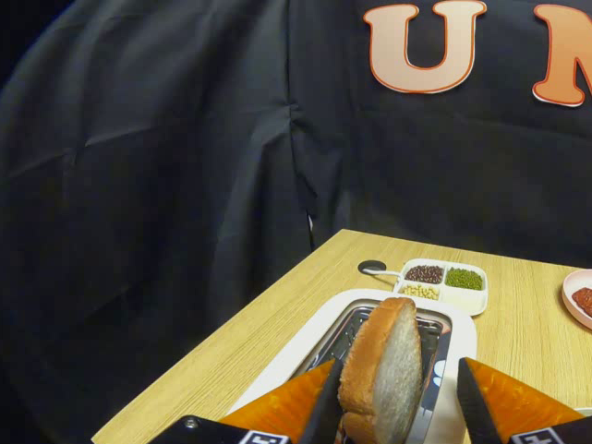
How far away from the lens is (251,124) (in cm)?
83.6

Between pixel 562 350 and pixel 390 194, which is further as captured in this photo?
pixel 390 194

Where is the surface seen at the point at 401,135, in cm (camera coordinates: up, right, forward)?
(27.0, 26.4, 74.2)

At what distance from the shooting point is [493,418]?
0.063m

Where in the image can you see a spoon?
[375,269]

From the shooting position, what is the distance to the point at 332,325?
0.215 metres

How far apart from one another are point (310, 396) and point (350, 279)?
1.508 feet

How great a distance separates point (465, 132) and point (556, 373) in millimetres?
627

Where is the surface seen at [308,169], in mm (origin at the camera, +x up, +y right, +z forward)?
(184, 34, 925)

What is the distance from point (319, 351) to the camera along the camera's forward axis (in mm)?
191

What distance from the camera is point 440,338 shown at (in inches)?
6.73

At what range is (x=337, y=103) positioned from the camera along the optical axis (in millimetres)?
843

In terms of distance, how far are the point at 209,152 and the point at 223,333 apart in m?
0.549

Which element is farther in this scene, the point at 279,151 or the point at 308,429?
the point at 279,151

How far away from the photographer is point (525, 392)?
0.072 m

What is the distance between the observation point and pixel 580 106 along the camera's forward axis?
0.393 meters

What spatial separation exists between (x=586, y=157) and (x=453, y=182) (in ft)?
1.146

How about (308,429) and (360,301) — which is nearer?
(308,429)
